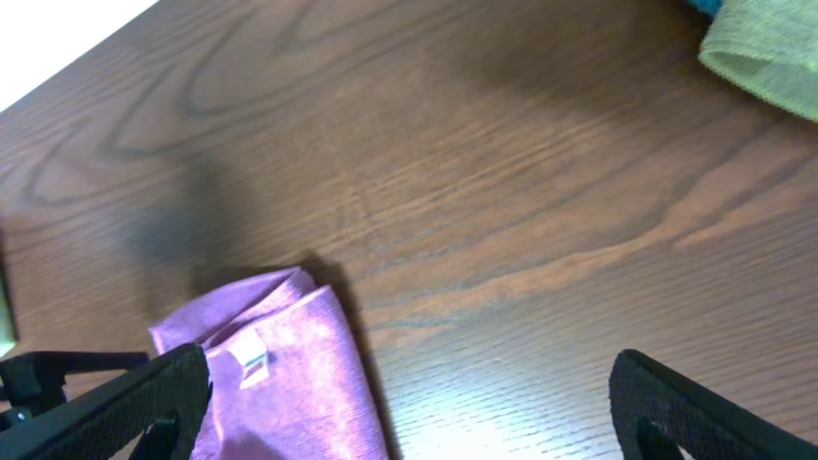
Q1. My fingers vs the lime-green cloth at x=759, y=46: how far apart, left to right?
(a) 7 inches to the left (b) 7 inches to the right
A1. b

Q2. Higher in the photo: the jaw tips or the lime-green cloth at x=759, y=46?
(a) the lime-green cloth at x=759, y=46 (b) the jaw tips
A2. a

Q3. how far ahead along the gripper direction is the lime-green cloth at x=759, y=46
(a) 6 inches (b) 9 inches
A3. a

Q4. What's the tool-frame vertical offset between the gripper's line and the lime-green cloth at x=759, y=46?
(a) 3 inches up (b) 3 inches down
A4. a

